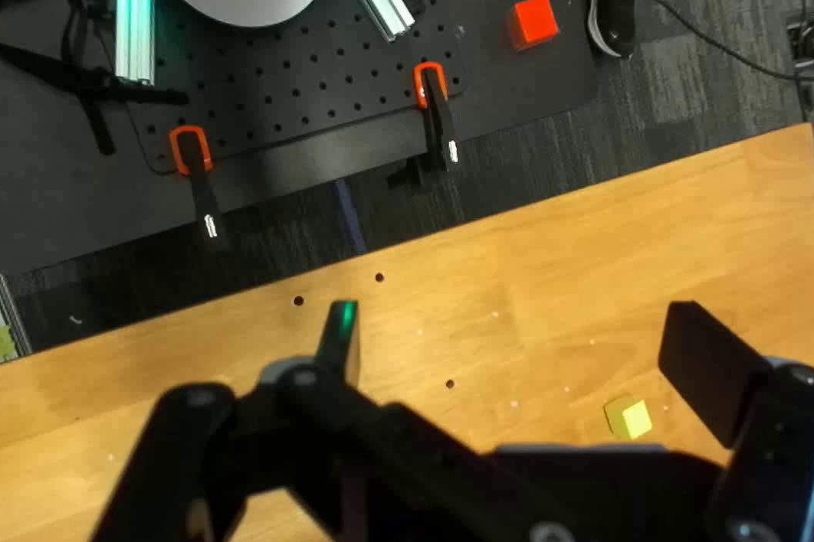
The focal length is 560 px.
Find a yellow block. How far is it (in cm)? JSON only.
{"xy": [628, 419], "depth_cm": 63.1}
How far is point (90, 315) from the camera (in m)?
1.20
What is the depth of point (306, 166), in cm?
54.4
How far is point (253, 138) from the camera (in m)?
0.53
